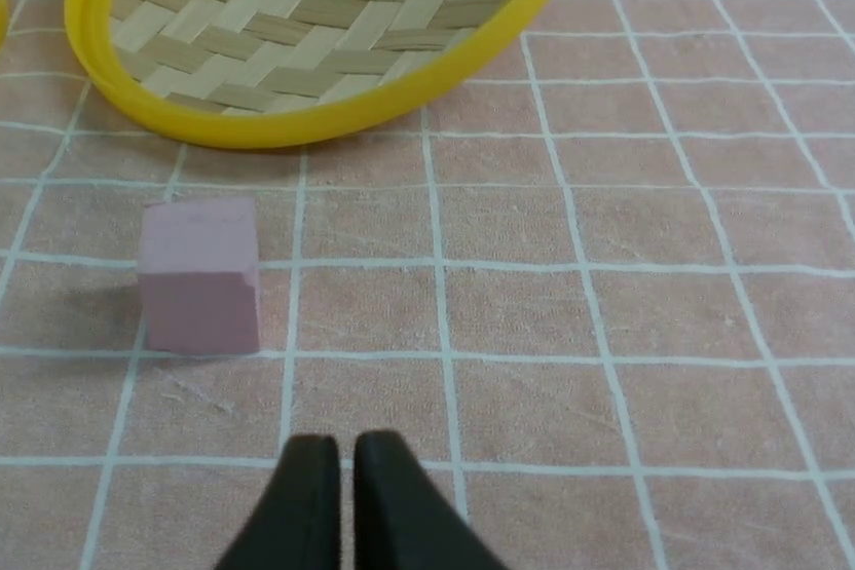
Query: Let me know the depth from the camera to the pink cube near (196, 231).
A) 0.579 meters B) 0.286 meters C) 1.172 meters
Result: B)
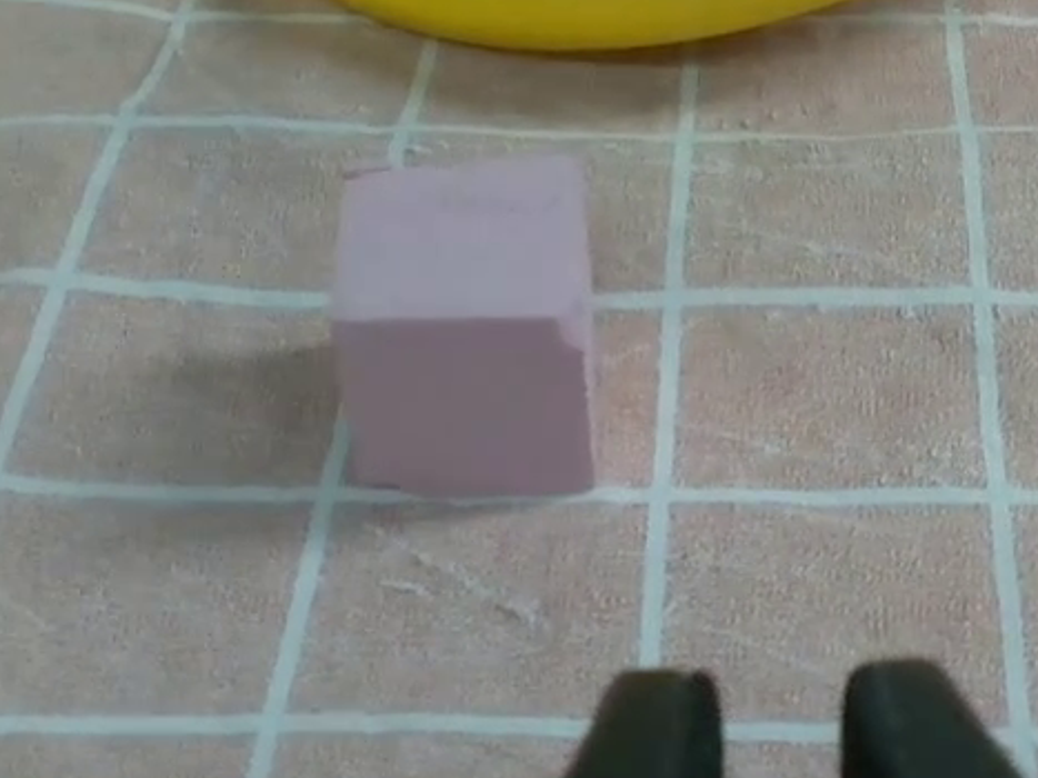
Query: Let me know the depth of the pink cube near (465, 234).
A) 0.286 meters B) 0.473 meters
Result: A)
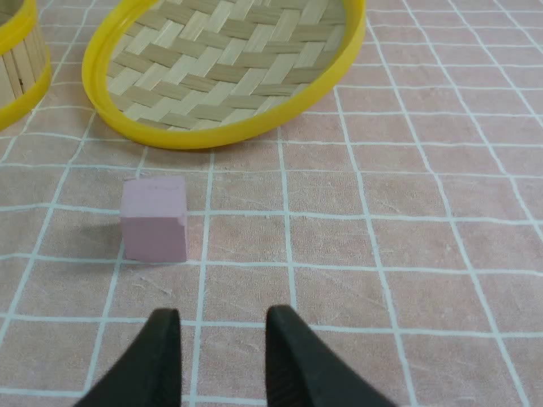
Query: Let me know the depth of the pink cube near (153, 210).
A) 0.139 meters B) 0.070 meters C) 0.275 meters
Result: C)
